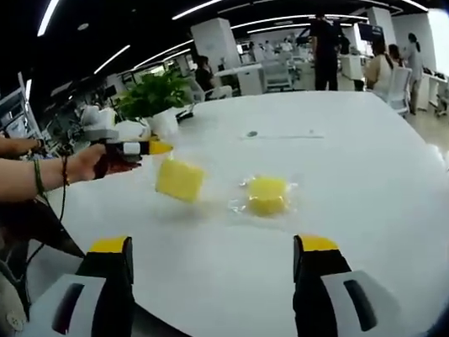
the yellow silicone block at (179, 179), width About 9.2 cm.
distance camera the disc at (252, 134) About 63.0 cm.
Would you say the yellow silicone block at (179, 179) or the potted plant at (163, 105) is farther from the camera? The potted plant.
